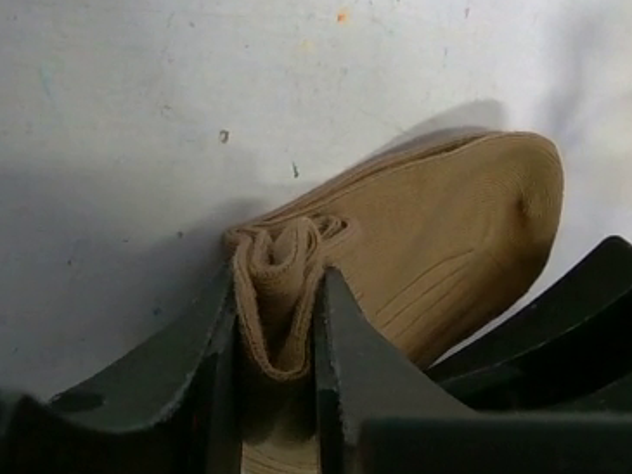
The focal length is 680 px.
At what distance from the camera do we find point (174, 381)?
0.08 metres

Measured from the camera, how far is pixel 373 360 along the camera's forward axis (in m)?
0.09

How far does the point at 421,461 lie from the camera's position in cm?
3.3

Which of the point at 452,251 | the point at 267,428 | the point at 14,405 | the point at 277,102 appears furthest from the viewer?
the point at 452,251

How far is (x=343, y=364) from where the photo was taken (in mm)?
90

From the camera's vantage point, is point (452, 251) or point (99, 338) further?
point (452, 251)

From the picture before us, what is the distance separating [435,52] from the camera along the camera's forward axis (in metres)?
0.19

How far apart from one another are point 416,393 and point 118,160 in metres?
0.07

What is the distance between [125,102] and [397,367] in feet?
0.23

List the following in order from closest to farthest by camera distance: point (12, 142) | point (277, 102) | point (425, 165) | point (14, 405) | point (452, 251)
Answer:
point (14, 405), point (12, 142), point (277, 102), point (425, 165), point (452, 251)

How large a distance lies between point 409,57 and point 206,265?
0.270ft

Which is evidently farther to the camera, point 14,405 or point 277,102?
point 277,102

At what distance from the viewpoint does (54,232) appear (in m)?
0.12

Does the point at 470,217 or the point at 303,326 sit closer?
the point at 303,326

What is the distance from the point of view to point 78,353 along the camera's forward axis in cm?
13.4

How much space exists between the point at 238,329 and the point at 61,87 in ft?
0.17

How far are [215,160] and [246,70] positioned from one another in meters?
0.02

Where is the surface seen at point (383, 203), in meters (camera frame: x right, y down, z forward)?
(0.018, -0.009, 0.180)

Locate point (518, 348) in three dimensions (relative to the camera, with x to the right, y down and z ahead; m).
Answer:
(0.061, 0.034, 0.207)

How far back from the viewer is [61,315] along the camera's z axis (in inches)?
5.05

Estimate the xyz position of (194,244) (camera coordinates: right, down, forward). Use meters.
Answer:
(-0.026, 0.002, 0.148)

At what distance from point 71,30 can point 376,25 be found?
0.08 m

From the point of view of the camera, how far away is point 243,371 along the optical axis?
0.390ft
